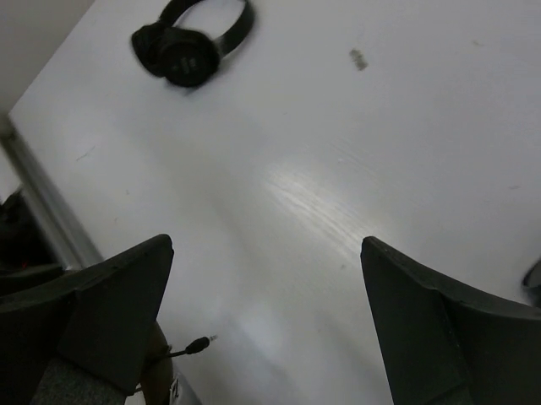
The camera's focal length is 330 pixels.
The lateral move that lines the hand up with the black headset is 11.6 cm left.
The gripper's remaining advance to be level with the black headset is 31.7 cm.
